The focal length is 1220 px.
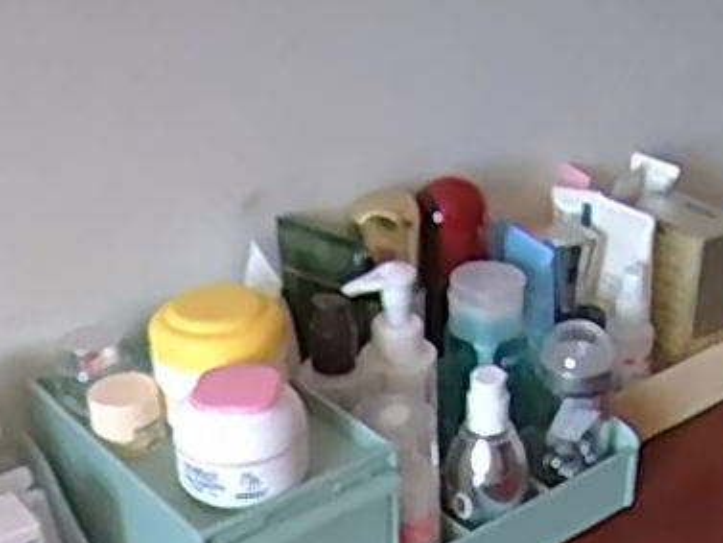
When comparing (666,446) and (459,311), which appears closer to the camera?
(459,311)

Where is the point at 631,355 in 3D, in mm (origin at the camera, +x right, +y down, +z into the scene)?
(166, 52, 742)

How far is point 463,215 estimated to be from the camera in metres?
0.73

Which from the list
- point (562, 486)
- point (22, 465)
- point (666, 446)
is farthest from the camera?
point (666, 446)

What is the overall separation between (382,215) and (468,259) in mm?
68

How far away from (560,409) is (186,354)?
0.719 ft

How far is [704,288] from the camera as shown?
770 millimetres

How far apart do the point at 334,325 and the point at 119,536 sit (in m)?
0.15

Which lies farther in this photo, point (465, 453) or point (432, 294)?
point (432, 294)

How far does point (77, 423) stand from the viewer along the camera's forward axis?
23.63 inches

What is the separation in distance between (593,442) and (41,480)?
0.30 metres

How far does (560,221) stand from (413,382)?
20.4 cm

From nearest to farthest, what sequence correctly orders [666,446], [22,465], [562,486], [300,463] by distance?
[300,463] → [22,465] → [562,486] → [666,446]

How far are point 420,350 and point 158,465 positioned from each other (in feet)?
0.52

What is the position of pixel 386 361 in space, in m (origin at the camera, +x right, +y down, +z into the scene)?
(0.014, 0.049, 0.668)

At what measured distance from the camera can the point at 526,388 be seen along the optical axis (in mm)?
700

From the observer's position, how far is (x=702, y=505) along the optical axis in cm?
80.8

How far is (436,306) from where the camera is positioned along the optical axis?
2.383 ft

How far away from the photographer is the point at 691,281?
768 mm

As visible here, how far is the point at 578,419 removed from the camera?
0.69 meters

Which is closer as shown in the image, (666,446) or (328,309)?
(328,309)

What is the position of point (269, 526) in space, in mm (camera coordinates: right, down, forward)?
(-40, 112, 535)

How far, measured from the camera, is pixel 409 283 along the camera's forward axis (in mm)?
650
